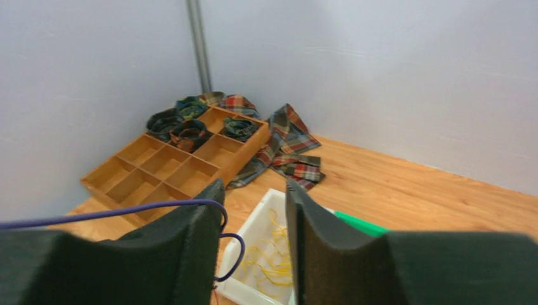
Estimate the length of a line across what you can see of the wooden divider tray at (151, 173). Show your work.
Real size ≈ 39.8 cm
Edge pixels: (93, 196), (267, 125)
Size in pixels = √((267 − 93)² + (196 − 125)²) = 188 px
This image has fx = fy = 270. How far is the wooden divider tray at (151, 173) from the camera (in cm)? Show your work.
Distance from the camera = focal length × real size / size in pixels = 270 × 39.8 / 188 = 57.2 cm
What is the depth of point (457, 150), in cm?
59.3
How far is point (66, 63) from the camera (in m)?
0.525
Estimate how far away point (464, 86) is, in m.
0.524
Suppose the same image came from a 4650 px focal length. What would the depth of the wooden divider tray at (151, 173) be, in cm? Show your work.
Distance from the camera = focal length × real size / size in pixels = 4650 × 39.8 / 188 = 984.4 cm
